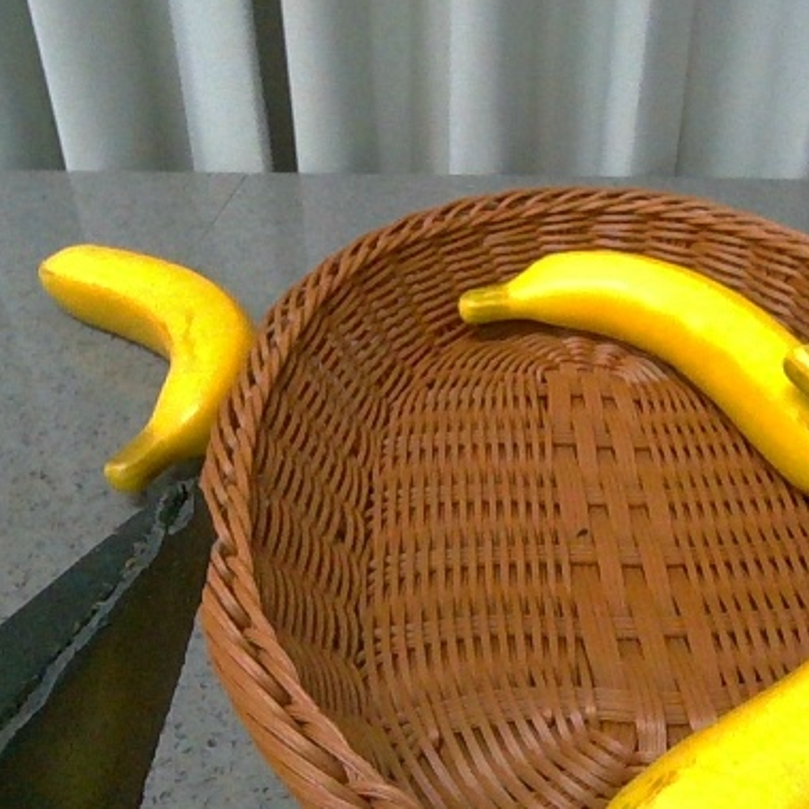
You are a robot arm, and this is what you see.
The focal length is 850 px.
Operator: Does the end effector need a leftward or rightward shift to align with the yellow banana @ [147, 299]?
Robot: left
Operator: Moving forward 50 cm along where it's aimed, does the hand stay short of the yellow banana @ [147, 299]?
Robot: no
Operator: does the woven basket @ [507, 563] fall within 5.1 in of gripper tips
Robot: no
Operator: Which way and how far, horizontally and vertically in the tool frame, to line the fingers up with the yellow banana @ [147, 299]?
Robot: 15.0 cm to the left; 11.9 cm down
